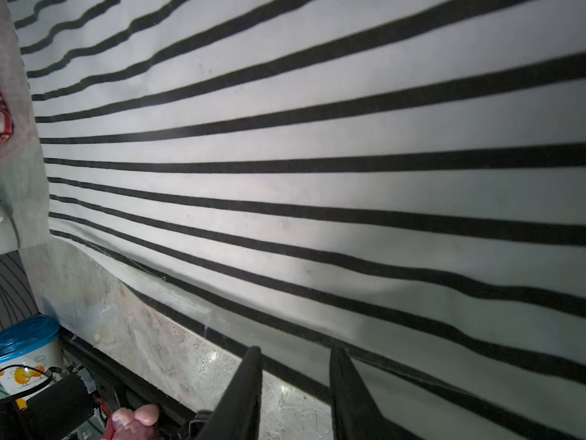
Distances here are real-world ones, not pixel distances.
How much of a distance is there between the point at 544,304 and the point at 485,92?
58mm

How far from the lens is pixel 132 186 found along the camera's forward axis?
17.5 cm

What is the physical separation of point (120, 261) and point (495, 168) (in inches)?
10.21

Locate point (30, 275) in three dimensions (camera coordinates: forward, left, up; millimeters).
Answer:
(464, 484, -94)

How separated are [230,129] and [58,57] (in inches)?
7.36

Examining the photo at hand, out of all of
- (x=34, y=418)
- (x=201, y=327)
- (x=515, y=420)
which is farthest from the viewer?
(x=34, y=418)

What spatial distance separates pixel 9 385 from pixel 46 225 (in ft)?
0.85

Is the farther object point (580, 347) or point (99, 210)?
point (99, 210)

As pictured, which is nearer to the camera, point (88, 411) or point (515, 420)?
point (515, 420)

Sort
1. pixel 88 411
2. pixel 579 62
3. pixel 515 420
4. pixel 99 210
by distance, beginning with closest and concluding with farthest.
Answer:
1. pixel 579 62
2. pixel 515 420
3. pixel 99 210
4. pixel 88 411

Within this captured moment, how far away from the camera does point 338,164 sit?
93 mm

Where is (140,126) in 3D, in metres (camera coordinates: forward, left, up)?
(0.153, 0.093, 0.053)

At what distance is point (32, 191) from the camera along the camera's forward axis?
33.7 cm

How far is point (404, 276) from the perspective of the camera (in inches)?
3.59

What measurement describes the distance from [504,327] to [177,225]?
0.530 feet

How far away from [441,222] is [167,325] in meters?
0.21

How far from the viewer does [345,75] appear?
3.30 inches

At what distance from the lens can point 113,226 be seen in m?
0.21

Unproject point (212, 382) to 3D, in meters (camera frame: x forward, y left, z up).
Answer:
(0.191, 0.060, -0.115)

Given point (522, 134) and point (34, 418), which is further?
point (34, 418)

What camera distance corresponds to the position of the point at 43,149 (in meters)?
0.26

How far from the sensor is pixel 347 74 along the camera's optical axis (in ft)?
0.27

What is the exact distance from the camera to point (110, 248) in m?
0.22
